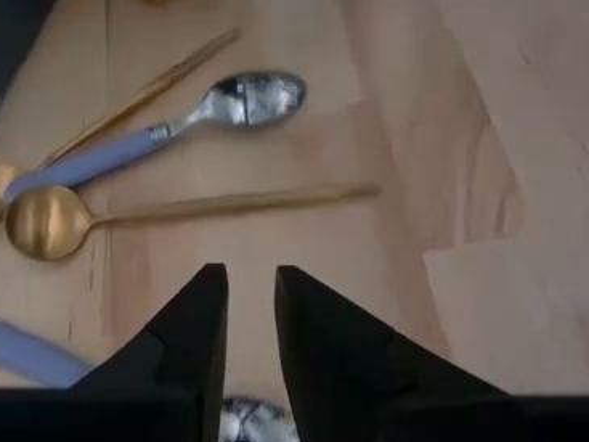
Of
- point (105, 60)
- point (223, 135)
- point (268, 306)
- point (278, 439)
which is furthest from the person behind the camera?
point (105, 60)

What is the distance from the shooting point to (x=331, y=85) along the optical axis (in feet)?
0.853

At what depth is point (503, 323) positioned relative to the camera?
0.694 ft

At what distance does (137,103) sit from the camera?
26.4 centimetres

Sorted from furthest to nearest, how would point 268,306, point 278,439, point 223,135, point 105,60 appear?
point 105,60, point 223,135, point 268,306, point 278,439

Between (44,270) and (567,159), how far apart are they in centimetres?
23.7

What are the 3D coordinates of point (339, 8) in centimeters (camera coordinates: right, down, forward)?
(2.3, -11.2, 27.8)

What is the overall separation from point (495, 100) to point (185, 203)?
0.148 m

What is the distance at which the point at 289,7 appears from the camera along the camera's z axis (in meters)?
0.282

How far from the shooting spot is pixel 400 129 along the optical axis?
0.812 feet

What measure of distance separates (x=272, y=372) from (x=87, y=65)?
7.77 inches

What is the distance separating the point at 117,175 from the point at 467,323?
0.556 feet

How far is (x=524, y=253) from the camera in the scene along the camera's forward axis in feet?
0.727

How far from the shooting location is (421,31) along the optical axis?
26.7cm

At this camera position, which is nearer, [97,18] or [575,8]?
[575,8]

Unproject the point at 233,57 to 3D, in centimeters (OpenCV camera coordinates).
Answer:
(-3.3, -8.7, 27.2)

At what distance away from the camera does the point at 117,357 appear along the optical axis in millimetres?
65

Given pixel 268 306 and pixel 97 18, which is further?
pixel 97 18

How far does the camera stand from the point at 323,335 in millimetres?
77

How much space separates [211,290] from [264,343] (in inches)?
5.10

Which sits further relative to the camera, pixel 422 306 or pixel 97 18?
pixel 97 18

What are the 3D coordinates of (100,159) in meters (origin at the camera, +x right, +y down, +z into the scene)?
(-0.096, -0.030, 0.244)

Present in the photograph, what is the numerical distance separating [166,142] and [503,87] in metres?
0.158
